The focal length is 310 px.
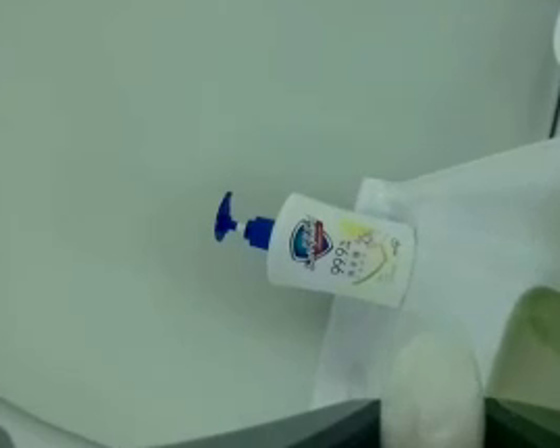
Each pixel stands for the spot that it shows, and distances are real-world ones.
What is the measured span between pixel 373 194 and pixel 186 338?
479mm

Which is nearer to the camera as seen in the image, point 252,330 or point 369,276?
point 369,276

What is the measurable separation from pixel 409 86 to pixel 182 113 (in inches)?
17.13

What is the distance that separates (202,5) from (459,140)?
1.916ft

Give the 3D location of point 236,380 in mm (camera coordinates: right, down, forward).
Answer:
(-107, 317, 652)

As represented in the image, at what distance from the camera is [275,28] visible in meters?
0.595

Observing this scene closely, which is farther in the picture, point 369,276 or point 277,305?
point 277,305

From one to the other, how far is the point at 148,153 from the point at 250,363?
1.477 ft

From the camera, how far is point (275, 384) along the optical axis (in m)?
0.639

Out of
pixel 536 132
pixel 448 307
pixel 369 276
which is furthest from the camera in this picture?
pixel 536 132

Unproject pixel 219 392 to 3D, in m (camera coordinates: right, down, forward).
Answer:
(-0.148, 0.347, 0.661)

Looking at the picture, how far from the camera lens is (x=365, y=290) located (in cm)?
31.2

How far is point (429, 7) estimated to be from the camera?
0.538 m

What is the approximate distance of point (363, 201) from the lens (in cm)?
44.6

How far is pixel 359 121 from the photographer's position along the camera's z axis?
577 millimetres

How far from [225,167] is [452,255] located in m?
0.476

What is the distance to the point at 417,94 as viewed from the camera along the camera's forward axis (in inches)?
21.76

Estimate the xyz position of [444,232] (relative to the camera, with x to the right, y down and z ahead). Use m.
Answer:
(0.142, 0.006, 0.251)

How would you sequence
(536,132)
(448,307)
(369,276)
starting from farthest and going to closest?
(536,132), (369,276), (448,307)

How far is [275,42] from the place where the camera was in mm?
596

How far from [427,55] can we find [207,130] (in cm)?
44.9

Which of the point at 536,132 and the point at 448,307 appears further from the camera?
the point at 536,132

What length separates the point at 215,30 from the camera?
0.613m
